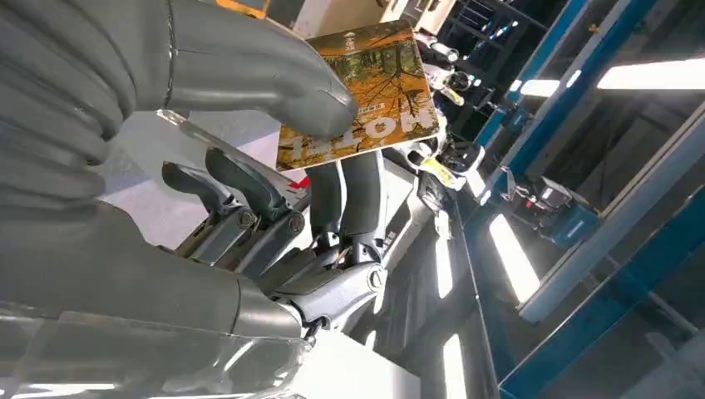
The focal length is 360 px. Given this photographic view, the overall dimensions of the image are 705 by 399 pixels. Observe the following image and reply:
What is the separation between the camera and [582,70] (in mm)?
3879

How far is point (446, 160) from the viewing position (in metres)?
2.216

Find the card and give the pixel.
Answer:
(367, 83)

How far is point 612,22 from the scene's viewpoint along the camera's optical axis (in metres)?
3.701

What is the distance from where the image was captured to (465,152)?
7.489ft

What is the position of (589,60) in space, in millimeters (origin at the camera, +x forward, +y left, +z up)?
(3836, -2550, 1532)

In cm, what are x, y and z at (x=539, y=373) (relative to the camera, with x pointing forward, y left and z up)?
(210.8, -110.0, -101.3)

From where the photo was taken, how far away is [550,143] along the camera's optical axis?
4.211 metres

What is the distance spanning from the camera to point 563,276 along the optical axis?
2.347 meters

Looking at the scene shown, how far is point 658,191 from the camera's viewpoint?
80.51 inches

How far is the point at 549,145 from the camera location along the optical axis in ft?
13.862
